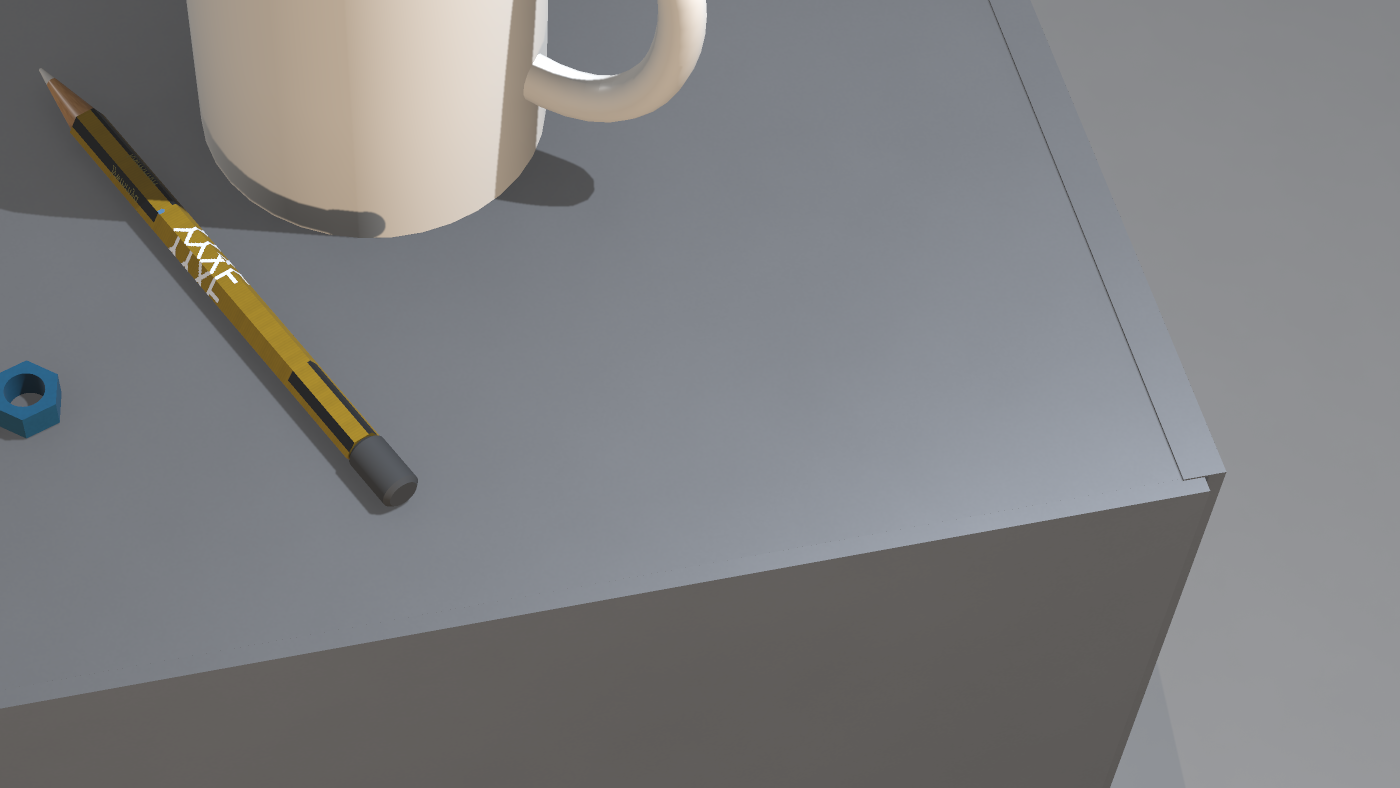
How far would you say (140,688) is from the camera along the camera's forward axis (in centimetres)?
55.6

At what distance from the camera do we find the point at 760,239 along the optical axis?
626 millimetres

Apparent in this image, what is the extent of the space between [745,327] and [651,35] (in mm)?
84

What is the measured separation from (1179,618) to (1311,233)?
13.36 inches

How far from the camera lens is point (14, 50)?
2.114 ft

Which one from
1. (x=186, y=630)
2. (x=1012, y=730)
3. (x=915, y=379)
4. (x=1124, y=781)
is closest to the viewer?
(x=186, y=630)

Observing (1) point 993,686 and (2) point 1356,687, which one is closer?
(1) point 993,686

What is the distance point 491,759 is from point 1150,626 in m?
0.15

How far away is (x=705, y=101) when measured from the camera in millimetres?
647

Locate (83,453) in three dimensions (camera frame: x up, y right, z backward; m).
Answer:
(-0.012, -0.124, -0.584)

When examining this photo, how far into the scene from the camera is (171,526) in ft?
1.89

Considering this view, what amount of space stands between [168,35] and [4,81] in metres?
0.04

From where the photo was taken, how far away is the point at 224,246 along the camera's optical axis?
0.62 metres

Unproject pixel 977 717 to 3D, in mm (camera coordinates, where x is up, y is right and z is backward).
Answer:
(-73, 62, -653)

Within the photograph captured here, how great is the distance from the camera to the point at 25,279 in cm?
60.8

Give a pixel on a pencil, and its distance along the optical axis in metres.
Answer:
(237, 300), 0.598 metres

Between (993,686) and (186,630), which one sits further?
(993,686)

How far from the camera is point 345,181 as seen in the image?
1.983 ft
